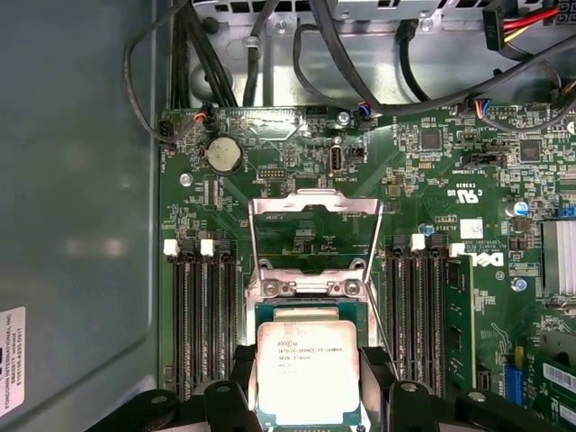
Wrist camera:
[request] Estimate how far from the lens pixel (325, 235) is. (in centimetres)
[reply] Roughly 21.0cm
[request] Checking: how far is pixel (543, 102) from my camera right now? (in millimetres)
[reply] Roughly 221mm
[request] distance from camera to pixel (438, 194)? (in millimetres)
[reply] Roughly 210mm
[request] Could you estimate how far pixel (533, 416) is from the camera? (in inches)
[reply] Roughly 3.6in
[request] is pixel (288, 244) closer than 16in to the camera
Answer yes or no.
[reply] Yes
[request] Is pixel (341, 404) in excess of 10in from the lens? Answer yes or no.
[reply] No
